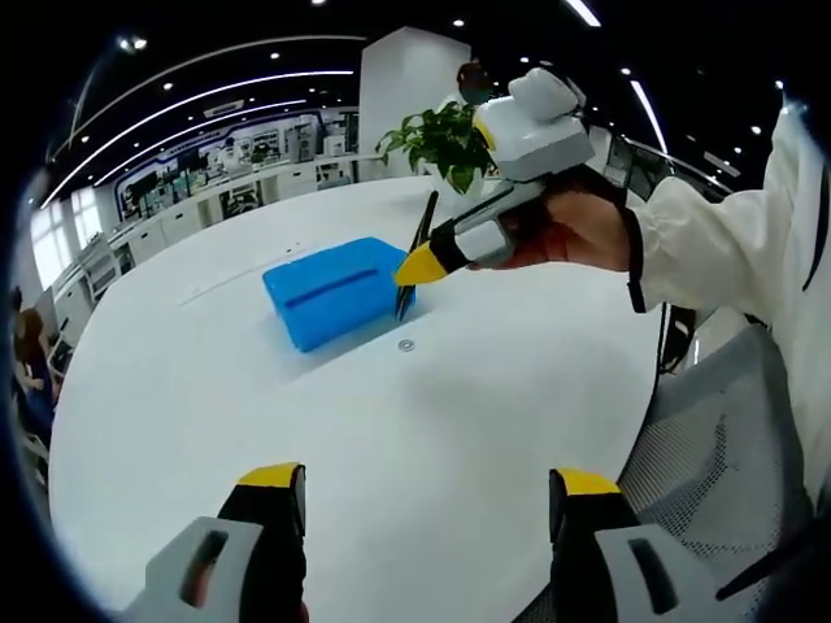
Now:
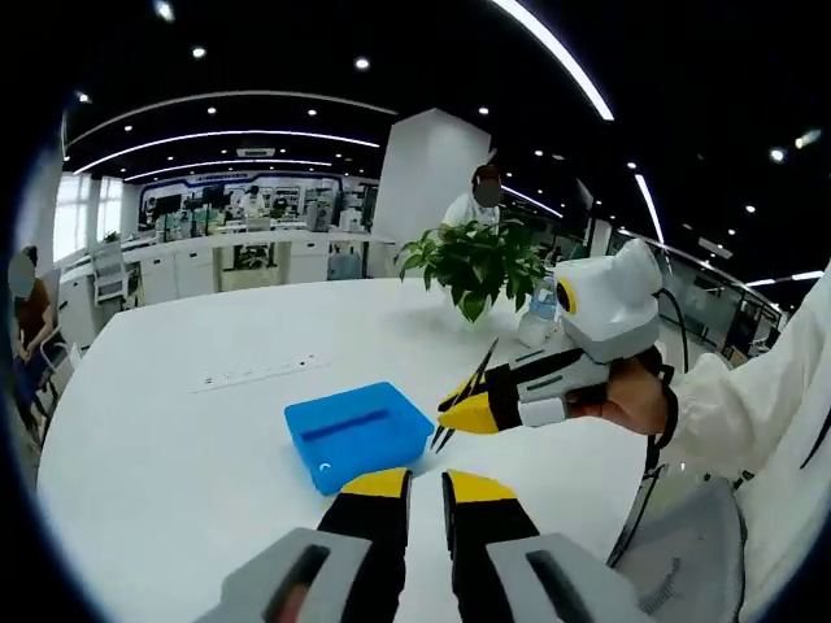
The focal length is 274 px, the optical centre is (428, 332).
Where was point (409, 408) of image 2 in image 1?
[396, 254]
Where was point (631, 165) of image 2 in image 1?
[625, 71]
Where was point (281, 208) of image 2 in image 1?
[261, 152]
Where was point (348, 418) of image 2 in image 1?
[334, 280]
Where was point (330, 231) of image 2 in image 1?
[315, 159]
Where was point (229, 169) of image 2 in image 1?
[199, 133]
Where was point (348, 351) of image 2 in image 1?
[336, 234]
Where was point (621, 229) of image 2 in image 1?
[621, 136]
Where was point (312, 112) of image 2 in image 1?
[275, 55]
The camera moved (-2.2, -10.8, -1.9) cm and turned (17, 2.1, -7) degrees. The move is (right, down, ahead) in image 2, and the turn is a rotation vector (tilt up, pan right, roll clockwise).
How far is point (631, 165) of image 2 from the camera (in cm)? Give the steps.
Match in image 1: (625, 71)
Lens distortion: too large to triangulate
Depth ≈ 244.5 cm
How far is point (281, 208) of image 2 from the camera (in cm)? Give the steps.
Match in image 1: (261, 152)
Lens distortion: too large to triangulate
Depth ≈ 360.0 cm
